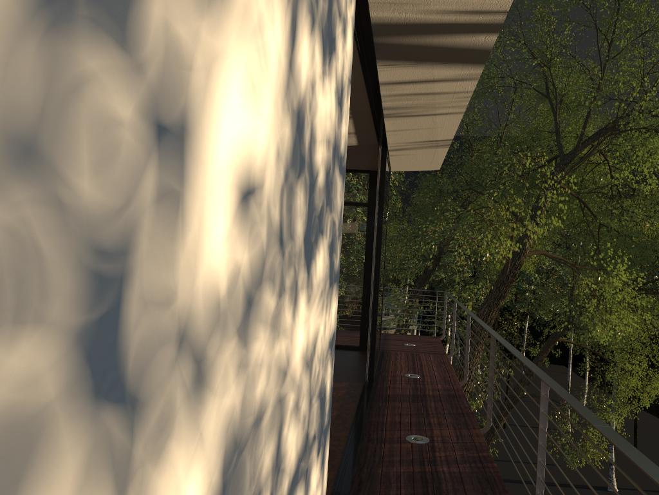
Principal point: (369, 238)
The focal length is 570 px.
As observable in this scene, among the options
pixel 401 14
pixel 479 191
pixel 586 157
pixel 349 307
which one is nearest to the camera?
pixel 401 14

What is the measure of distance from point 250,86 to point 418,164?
745 cm

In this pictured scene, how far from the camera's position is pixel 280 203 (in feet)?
1.34

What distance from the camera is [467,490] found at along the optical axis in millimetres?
3310

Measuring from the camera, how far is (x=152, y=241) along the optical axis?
0.20 m

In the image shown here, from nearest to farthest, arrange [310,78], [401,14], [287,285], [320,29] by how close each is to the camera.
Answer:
[287,285]
[310,78]
[320,29]
[401,14]

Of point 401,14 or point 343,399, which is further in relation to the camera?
point 343,399

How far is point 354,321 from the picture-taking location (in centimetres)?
783

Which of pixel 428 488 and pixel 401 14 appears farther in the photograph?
pixel 428 488

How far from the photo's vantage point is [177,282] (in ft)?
0.75

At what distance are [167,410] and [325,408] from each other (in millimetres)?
547

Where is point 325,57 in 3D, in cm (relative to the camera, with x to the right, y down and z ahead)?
(-4, -18, 58)

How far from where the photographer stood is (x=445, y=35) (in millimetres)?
3142

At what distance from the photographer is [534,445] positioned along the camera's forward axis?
122 feet

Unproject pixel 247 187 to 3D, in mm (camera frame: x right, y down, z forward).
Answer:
(-69, -29, 322)

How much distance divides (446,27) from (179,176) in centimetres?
305

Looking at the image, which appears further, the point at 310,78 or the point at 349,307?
the point at 349,307

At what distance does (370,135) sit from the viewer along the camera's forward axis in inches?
217

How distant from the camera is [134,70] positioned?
0.18 m

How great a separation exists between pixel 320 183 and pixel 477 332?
33.7 ft

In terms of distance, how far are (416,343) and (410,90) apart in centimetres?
534

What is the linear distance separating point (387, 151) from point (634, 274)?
8018 millimetres

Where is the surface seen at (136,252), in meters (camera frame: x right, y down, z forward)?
(-0.08, 0.00, 0.19)
